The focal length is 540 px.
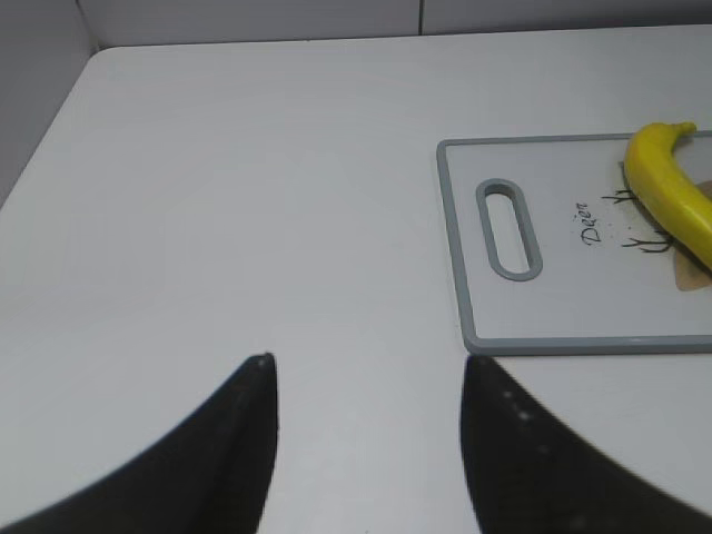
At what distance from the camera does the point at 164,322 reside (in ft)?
1.339

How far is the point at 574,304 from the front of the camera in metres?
0.395

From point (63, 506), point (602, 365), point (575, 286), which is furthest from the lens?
point (575, 286)

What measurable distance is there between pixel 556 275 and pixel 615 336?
60mm

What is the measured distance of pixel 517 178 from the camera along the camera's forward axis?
0.482 metres

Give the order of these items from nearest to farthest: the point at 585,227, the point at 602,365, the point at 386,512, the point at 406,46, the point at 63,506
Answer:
the point at 63,506, the point at 386,512, the point at 602,365, the point at 585,227, the point at 406,46

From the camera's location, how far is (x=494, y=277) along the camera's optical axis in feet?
1.358

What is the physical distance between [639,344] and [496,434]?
327mm

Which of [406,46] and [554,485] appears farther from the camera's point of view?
[406,46]

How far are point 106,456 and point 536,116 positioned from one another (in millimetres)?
472

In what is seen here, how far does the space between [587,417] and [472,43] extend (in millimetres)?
456

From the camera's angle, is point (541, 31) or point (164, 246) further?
point (541, 31)

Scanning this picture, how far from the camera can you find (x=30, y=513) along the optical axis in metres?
0.324

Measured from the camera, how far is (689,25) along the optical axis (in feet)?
2.125

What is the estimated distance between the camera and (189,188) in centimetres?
50.2

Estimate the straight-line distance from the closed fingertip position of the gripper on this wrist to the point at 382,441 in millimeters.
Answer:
239

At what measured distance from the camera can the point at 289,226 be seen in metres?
0.465

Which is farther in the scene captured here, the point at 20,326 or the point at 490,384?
the point at 20,326

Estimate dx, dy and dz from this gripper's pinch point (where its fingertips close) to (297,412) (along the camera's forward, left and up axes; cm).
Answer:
(23.7, 4.2, -7.4)

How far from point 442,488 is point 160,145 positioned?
1.347ft

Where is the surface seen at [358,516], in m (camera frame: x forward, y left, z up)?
(0.315, 0.000, -0.153)

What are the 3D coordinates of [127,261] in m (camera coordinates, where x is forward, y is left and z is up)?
(0.448, 0.189, -0.010)

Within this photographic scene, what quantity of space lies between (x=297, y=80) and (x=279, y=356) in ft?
1.134

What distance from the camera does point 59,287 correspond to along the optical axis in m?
0.434

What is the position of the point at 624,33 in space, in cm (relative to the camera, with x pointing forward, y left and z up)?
(64.0, -30.8, 25.1)

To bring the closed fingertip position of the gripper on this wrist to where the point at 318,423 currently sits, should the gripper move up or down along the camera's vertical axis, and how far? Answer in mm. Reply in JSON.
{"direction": "down", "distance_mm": 79}

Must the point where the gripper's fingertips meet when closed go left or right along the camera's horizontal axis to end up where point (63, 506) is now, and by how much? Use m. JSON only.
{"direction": "left", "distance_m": 0.038}
